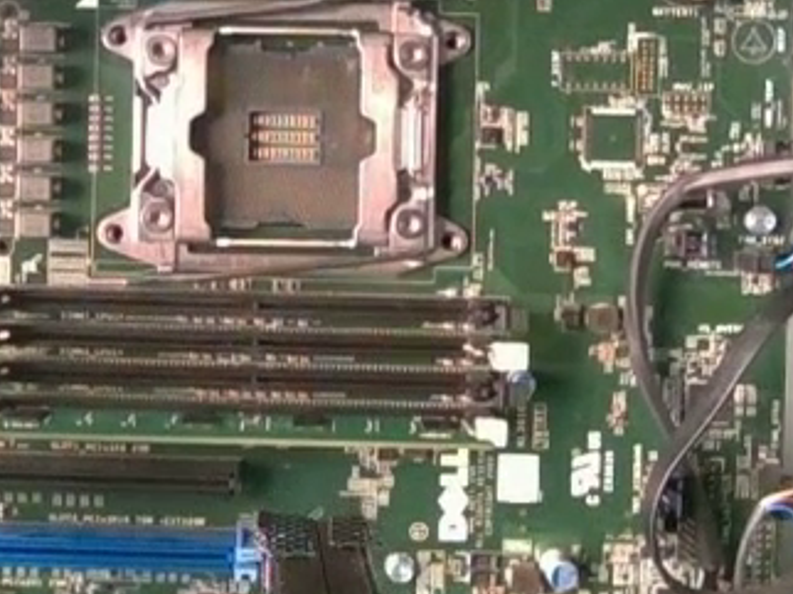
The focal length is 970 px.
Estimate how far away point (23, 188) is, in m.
0.27
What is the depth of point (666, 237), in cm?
27.1
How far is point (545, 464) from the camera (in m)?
0.27
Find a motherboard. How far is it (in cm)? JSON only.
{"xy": [232, 149], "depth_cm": 27.3}
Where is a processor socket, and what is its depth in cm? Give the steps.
Location: (281, 112)
Edge pixels: (134, 134), (434, 134)
Span in the image = 434 − 134 = 300 px
Actual span ≈ 8.4 cm
Depth = focal length × actual span ÷ span in the image = 970 × 8.4 ÷ 300 = 27.2 cm
